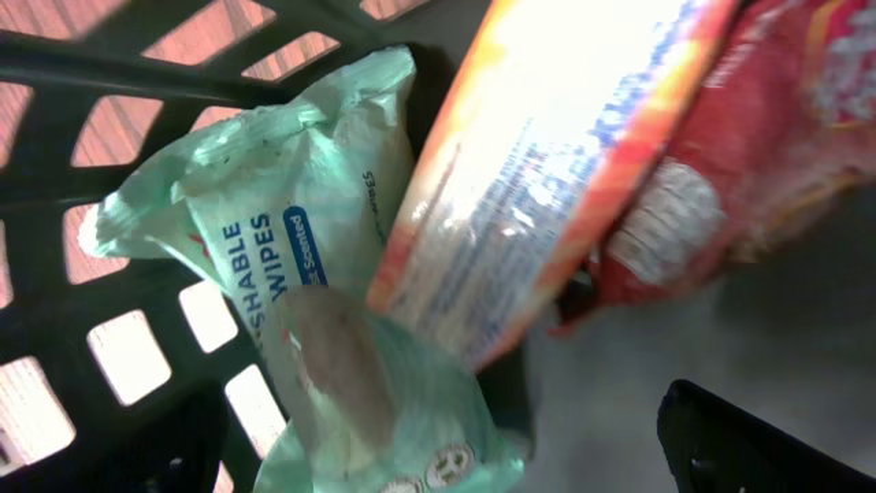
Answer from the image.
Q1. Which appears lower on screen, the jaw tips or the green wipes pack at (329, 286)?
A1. the jaw tips

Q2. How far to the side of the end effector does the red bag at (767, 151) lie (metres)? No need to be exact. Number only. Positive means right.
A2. 0.06

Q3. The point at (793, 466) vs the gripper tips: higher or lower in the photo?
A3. lower

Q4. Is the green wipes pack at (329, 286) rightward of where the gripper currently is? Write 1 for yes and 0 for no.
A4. 0

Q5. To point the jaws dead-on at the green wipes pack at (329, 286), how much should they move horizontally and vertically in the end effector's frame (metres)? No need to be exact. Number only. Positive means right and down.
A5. -0.02, -0.02

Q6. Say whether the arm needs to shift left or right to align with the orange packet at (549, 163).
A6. right

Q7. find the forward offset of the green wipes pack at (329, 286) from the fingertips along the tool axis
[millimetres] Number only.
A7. 11

